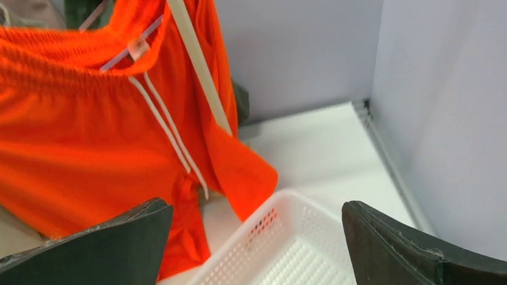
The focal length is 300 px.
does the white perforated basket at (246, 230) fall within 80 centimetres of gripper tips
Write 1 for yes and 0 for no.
1

